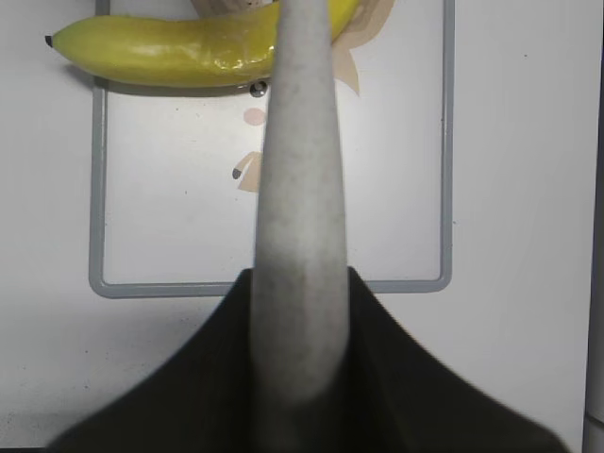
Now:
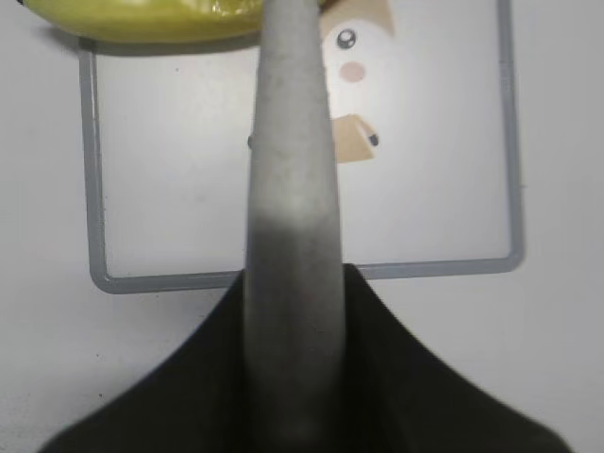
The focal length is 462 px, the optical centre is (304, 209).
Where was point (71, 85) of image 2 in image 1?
[83, 116]
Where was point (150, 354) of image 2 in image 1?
[137, 353]
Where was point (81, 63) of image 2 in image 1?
[94, 98]
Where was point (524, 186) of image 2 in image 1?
[457, 221]
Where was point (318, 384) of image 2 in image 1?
moved
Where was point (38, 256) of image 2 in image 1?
[41, 263]
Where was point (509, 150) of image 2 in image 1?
[446, 191]
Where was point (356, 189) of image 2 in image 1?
hidden
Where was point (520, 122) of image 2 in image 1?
[456, 169]
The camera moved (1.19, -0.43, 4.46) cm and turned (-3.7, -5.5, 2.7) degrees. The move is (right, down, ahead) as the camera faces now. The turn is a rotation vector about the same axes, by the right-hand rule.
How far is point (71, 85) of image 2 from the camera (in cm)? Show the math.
In image 1: (83, 116)
Lens distortion: small
With the camera's turn undone = (83, 116) rotated by (3.7, 5.5, -2.7) degrees = (128, 98)
Disparity in x = 128 − 71 = 57 px
Pixels from centre = 128 − 304 = -176 px
Depth = (focal length × move right − pixels from centre × move ahead) ÷ disparity = (462 × 1.19 − (-176) × 4.46) ÷ 57 = (549.78 − (-784.96)) ÷ 57 = 1334.74 ÷ 57 = 23.4 cm
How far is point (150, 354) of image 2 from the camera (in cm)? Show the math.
In image 1: (137, 353)
Lens distortion: small
With the camera's turn undone = (137, 353) rotated by (3.7, 5.5, -2.7) degrees = (194, 324)
Disparity in x = 194 − 150 = 44 px
Pixels from centre = 194 − 304 = -110 px
Depth = (focal length × move right − pixels from centre × move ahead) ÷ disparity = (462 × 1.19 − (-110) × 4.46) ÷ 44 = (549.78 − (-490.6)) ÷ 44 = 1040.38 ÷ 44 = 23.6 cm
